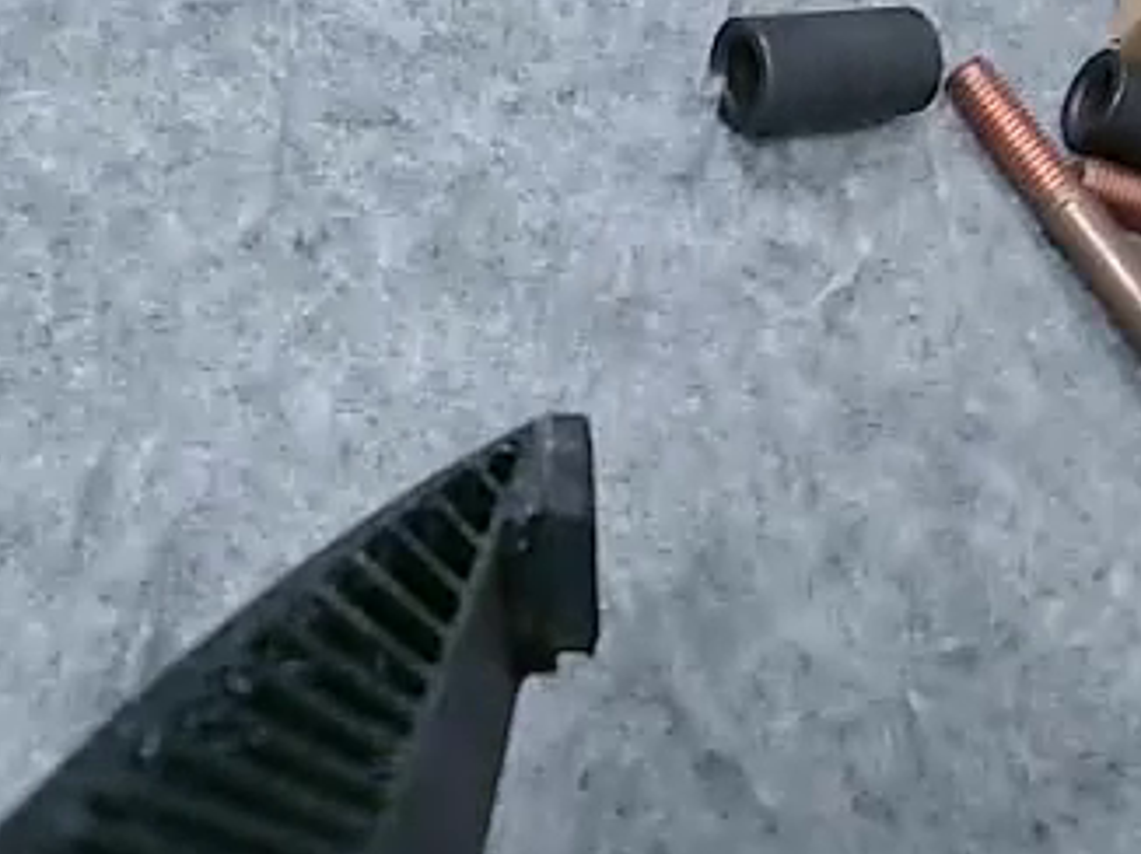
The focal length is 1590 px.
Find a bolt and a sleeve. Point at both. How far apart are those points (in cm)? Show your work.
Bolt: pixel (1104, 257), depth ≈ 26.6 cm
Sleeve: pixel (831, 64), depth ≈ 25.9 cm
Gap across the image ≈ 5.6 cm
Depth gap = 26.6 − 25.9 = 0.7 cm
Total distance = √(gap across the image² + depth gap²) = √(5.6² + 0.7²) = 5.6 cm
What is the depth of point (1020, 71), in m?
0.29
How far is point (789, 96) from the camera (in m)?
0.26
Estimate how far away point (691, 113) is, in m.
0.27
